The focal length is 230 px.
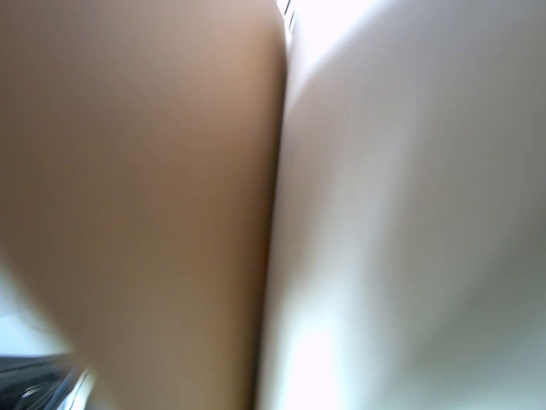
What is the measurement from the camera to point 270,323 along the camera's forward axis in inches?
3.10

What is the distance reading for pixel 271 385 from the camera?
0.061 meters

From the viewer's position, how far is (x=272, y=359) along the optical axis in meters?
0.073

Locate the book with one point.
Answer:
[121, 178]

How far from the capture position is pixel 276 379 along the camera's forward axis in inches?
2.50
